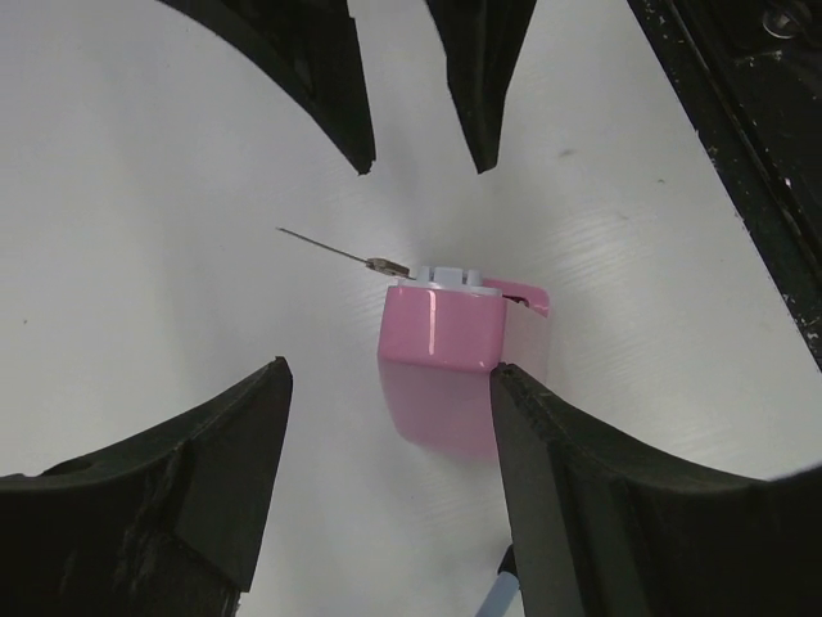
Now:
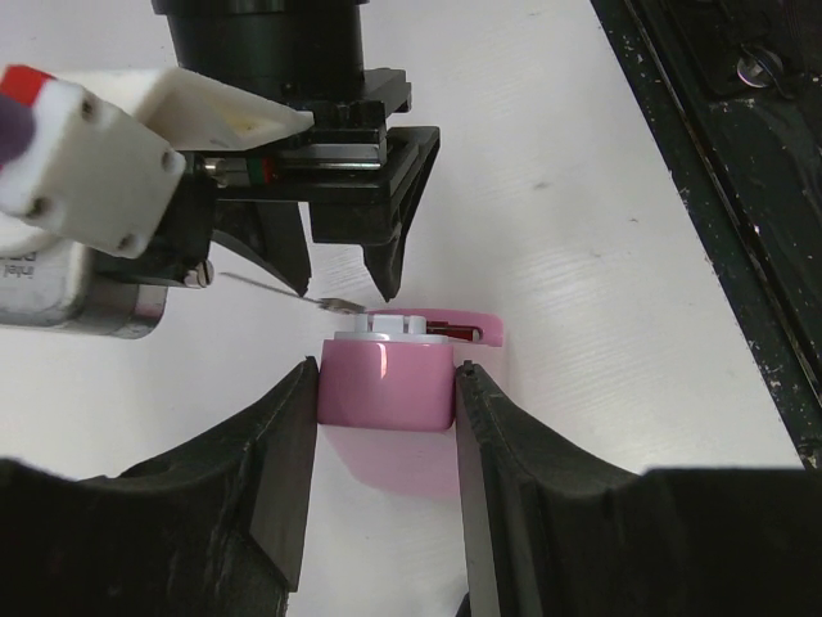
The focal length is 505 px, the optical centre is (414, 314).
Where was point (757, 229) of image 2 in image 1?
[788, 182]
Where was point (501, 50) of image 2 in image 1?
hidden
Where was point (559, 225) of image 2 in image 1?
[586, 190]
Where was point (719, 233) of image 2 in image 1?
[749, 189]
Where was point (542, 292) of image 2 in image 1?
[572, 256]
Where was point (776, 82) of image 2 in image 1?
[804, 32]
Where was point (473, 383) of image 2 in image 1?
on the gripper
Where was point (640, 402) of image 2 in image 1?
[673, 359]
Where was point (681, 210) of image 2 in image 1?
[709, 169]
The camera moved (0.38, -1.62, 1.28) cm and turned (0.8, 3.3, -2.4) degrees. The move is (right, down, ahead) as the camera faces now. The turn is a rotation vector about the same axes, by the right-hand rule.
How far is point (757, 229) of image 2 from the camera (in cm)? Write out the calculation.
Match in image 1: (788, 182)
Lens distortion: small
Corrected for the turn = (788, 182) rotated by (-0.8, -3.3, 2.4) degrees = (748, 209)
Shift in y = 209 - 229 = -20 px
Pixels from centre = 209 - 314 = -105 px
Depth = (focal length * move down - pixels from centre * move ahead) / shift = (505 * (-1.62) - (-105) * 1.28) / (-20) = (-818.1 - (-134.4)) / (-20) = -683.7 / (-20) = 34.2 cm
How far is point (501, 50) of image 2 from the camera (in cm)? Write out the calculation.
Match in image 1: hidden, so can't triangulate
Depth by eye: about 38.1 cm
